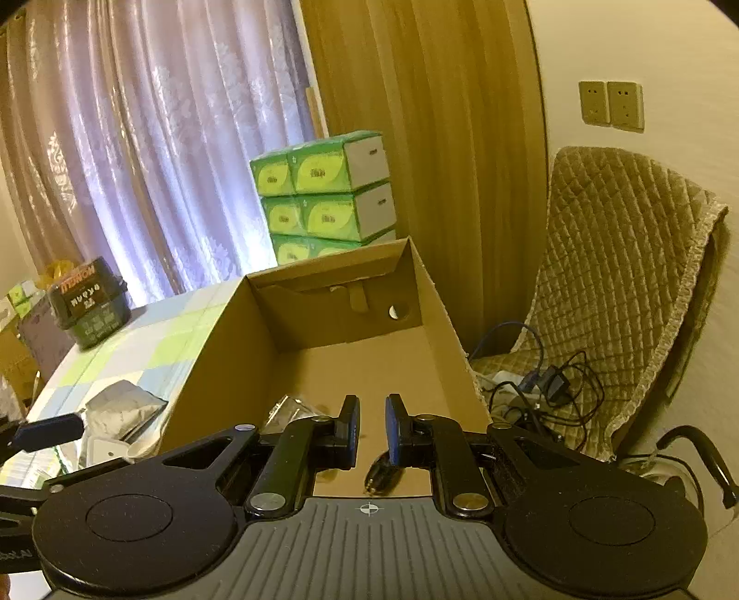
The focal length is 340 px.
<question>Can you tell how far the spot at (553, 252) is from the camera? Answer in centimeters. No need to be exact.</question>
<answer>68 centimeters</answer>
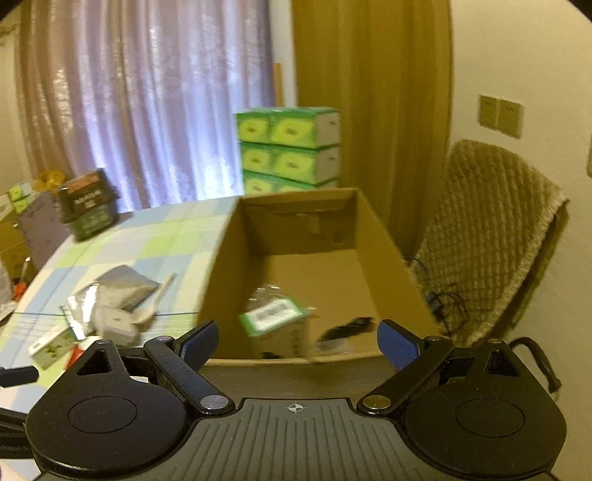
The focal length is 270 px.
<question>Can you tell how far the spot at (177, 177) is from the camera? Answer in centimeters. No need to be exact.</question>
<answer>154 centimeters</answer>
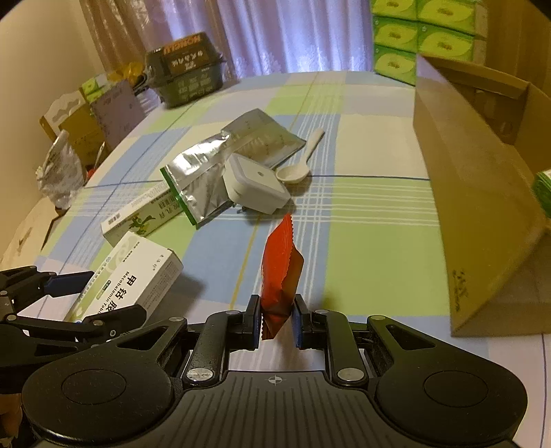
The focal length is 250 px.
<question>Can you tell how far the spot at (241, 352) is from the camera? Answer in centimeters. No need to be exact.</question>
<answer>19 centimeters</answer>
